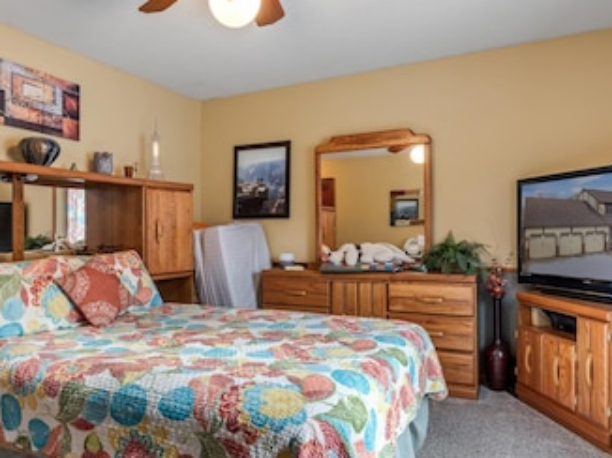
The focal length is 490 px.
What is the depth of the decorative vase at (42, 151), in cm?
309.5
